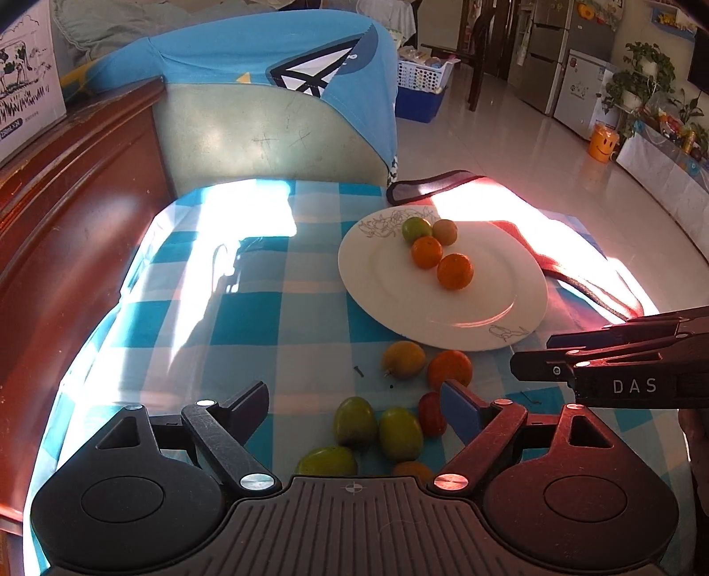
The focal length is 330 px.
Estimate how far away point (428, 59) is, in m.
1.343
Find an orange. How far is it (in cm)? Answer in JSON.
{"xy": [454, 273], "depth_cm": 28.0}
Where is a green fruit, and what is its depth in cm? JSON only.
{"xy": [355, 421], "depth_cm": 19.1}
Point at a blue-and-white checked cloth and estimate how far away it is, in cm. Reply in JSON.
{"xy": [235, 294], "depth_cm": 28.4}
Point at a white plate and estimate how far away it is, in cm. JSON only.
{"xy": [500, 306], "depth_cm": 27.7}
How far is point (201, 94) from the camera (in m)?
0.316
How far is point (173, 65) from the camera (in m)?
0.278
